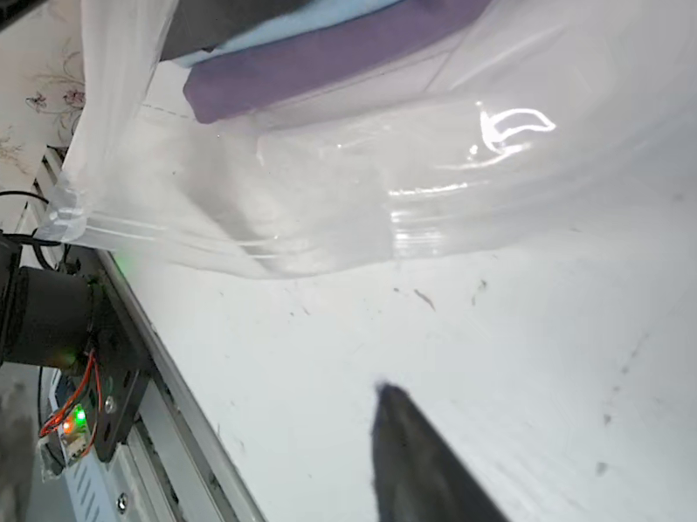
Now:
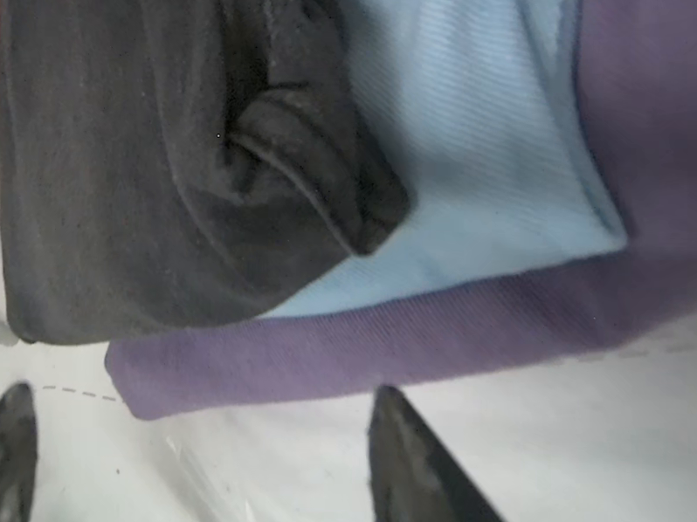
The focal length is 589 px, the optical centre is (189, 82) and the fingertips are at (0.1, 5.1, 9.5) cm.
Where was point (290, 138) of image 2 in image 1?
out of view
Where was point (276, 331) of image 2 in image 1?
[294, 43]
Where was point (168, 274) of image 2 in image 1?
out of view
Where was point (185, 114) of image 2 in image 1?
out of view
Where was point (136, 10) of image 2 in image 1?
out of view
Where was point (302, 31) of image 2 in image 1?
out of view
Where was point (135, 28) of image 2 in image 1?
out of view
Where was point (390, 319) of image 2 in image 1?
[356, 25]
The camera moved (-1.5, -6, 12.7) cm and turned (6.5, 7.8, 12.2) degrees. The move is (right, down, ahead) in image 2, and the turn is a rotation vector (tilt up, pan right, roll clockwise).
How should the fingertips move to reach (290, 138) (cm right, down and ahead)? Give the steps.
Same point in image 1: out of view, so can't triangulate
Estimated depth ≈ 12.2 cm
Right of the camera = (x - centre x) × depth / focal length = (290 - 189) × 12.2 / 589 = 2.1 cm
Down from the camera = (y - centre y) × depth / focal length = (138 - 82) × 12.2 / 589 = 1.2 cm
From the fingertips = (right, down, depth) - fingertips = (2.1, 1.2, 12.2) - (0.1, 5.1, 9.5) = (2.0, -3.9, 2.7) cm
Between the fingers? no
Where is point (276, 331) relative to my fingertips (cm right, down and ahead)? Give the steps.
Same point in image 1: (294, 43)
Lens distortion: small, but non-square pixels can throw off triangulation
Estimated depth ≈ 17.9 cm
Right of the camera ≈ 2.6 cm
Down from the camera ≈ 7.1 cm
From the fingertips = (right, down, depth) - fingertips = (2.6, 7.1, 17.9) - (0.1, 5.1, 9.5) = (2.5, 2.0, 8.4) cm
Between the fingers? no
